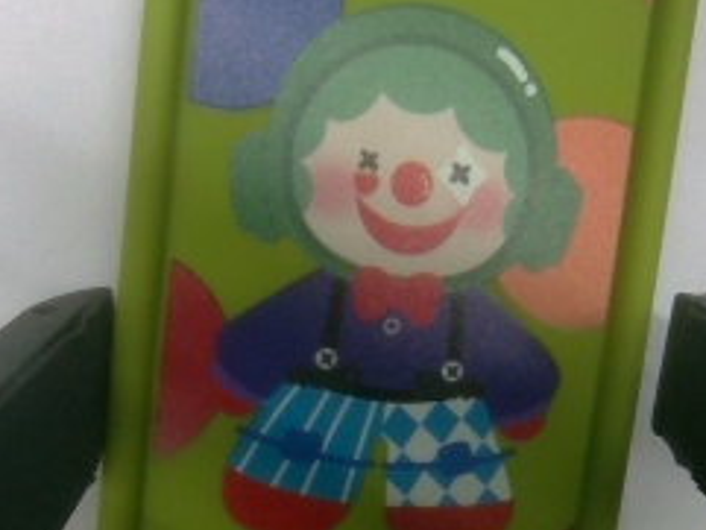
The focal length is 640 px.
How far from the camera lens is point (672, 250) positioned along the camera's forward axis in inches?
4.38

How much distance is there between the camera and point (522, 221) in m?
0.09

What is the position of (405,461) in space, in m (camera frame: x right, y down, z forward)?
(0.008, 0.029, 0.095)

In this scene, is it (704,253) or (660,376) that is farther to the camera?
(704,253)

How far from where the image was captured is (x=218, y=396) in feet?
0.28

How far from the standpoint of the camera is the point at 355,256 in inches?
3.62

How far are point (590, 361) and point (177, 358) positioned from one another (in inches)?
2.36

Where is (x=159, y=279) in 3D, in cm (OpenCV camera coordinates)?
(-2.7, 0.2, 8.9)

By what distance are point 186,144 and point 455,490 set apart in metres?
0.07

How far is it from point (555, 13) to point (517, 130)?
0.059ft

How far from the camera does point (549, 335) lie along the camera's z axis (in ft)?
0.32

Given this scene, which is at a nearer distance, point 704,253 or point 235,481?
point 235,481

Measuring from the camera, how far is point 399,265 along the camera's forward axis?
0.304ft

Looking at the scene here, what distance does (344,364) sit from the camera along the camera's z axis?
0.304ft

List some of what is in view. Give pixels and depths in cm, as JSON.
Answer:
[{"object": "case", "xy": [396, 259], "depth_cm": 9.2}]

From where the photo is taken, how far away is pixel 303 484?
0.302 ft

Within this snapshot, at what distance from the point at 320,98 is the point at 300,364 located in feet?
0.13
